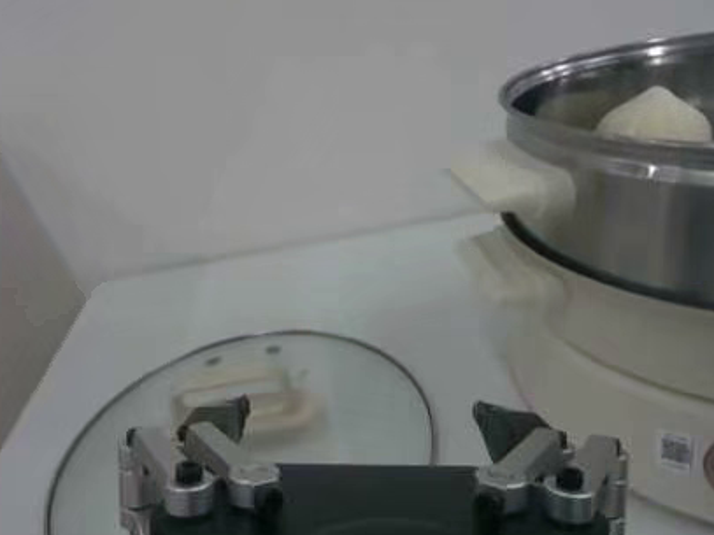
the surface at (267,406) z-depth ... 0.405 m
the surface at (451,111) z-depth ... 0.675 m
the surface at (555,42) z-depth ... 0.652 m
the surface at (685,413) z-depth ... 0.295 m
